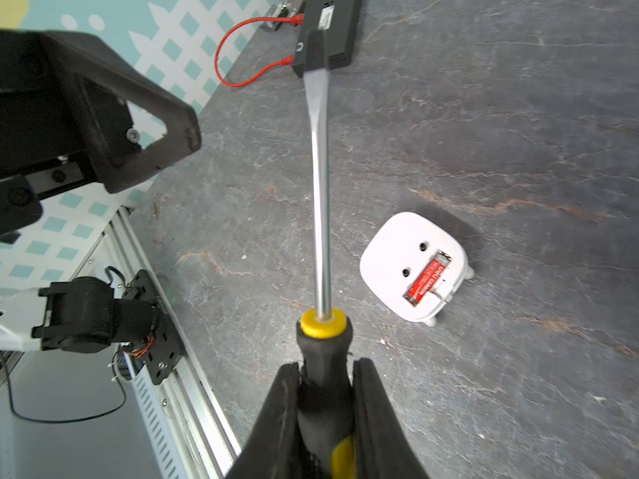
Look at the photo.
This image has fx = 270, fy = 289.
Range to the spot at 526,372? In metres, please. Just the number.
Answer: 0.237
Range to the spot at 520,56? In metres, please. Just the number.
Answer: 0.306
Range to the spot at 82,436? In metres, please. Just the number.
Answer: 0.482
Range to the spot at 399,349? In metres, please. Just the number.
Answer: 0.289
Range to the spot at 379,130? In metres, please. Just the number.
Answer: 0.368
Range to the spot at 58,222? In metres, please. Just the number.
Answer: 0.572
